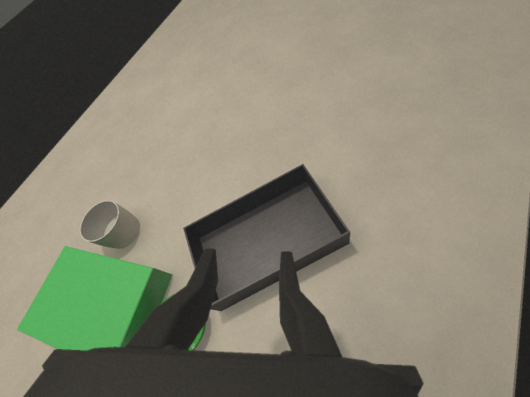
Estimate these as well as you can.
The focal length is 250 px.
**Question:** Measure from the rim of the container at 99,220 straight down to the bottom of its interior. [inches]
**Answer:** 1

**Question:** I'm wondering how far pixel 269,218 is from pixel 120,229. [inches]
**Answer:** 6

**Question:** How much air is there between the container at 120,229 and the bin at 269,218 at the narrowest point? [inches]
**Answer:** 3

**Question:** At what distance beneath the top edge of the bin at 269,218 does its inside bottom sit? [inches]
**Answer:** 1

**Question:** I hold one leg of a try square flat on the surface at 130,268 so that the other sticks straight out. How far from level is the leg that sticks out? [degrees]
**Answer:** 90

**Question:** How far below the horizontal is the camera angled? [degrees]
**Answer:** 59

